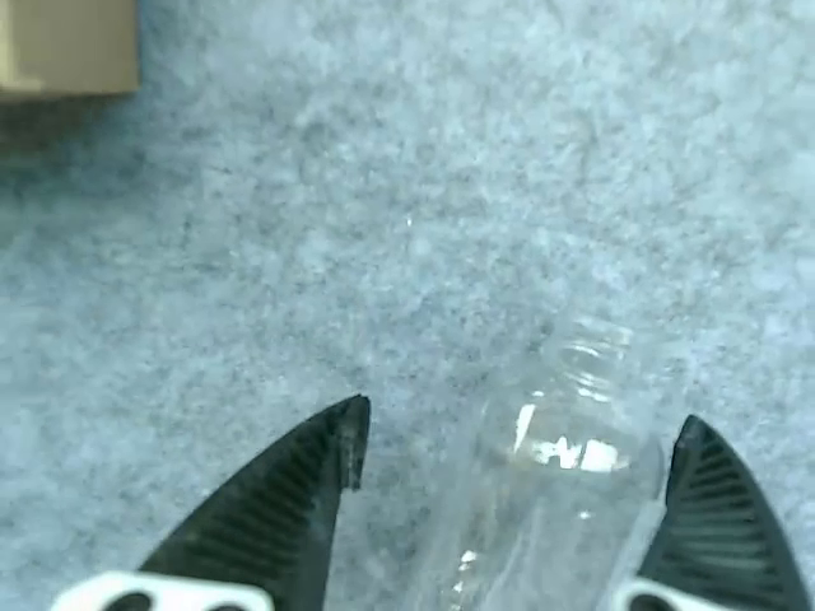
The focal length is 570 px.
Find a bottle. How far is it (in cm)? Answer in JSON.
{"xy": [550, 489], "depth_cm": 14.4}
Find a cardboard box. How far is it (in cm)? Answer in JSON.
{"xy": [64, 47], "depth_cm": 8.1}
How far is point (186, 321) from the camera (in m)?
0.129
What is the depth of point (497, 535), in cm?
14.8
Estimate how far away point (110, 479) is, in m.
0.145
